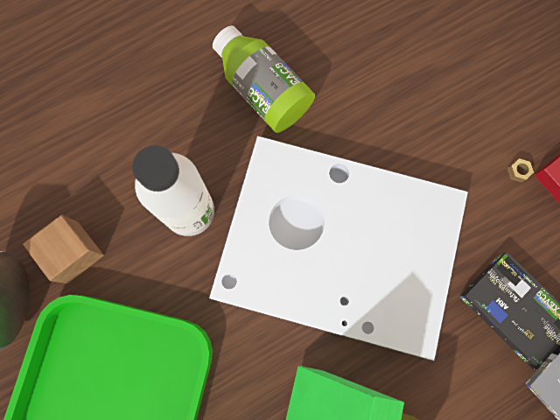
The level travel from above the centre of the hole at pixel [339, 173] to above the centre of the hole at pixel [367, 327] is 14.5 cm.
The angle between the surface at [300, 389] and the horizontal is 62°.
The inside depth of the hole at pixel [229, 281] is 1.0 cm.
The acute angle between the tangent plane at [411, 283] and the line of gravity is 90°.
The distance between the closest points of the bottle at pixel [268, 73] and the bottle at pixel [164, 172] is 8.7 cm.
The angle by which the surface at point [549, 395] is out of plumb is 80°.
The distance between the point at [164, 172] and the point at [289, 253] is 16.2 cm.
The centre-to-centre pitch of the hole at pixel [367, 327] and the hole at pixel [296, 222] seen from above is 11.5 cm.
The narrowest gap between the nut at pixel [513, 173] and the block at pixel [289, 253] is 5.6 cm.
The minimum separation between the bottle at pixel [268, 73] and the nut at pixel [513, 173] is 20.6 cm.
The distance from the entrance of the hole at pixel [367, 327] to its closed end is 0.9 cm.
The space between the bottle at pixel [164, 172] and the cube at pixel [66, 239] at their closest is 6.6 cm.
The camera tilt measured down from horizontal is 78°.
